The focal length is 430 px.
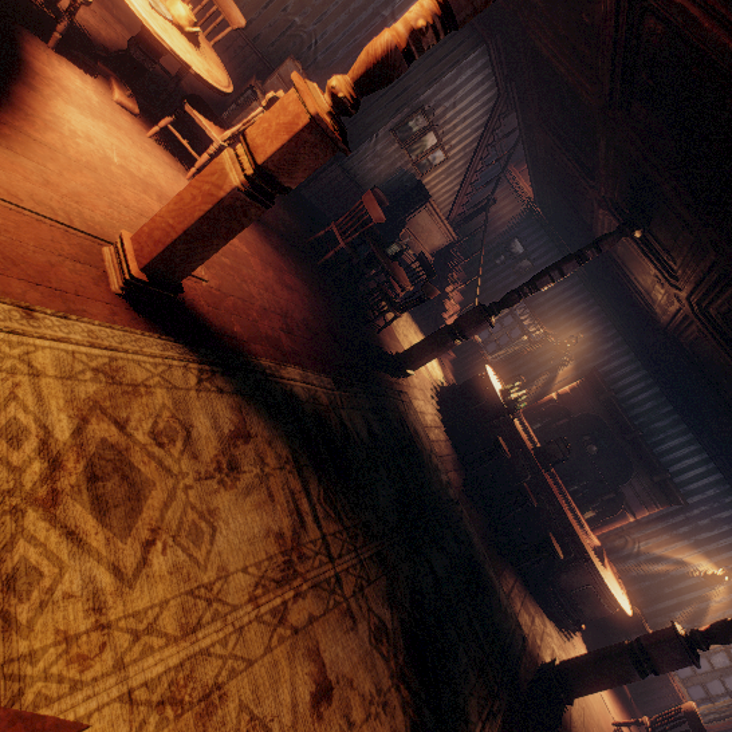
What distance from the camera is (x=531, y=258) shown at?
10.9m

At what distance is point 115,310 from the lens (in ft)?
8.58

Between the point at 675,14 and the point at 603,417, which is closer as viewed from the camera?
the point at 675,14

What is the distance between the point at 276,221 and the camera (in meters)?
5.75

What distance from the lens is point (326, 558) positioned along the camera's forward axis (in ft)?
9.85

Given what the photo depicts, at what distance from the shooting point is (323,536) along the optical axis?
122 inches

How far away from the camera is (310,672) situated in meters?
2.41

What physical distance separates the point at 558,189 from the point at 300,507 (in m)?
8.09

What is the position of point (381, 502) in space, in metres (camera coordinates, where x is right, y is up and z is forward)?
(0.15, -1.27, 4.08)

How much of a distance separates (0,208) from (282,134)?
1.56 m

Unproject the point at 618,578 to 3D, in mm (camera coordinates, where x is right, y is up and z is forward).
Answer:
(5160, -4315, 8788)

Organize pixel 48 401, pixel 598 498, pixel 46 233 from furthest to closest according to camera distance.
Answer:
1. pixel 598 498
2. pixel 46 233
3. pixel 48 401

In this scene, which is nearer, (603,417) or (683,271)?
(683,271)

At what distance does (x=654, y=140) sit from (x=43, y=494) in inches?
217

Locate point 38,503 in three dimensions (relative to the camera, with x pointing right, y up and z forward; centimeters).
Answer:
(-129, -54, 174)

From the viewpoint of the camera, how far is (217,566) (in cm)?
226

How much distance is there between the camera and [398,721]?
2.77 meters

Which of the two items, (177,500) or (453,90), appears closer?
(177,500)

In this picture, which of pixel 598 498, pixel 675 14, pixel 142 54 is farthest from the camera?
pixel 598 498

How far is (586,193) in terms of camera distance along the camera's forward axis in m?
6.90

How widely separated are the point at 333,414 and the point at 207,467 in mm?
1748

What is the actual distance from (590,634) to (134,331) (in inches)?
375

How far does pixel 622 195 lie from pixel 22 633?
273 inches
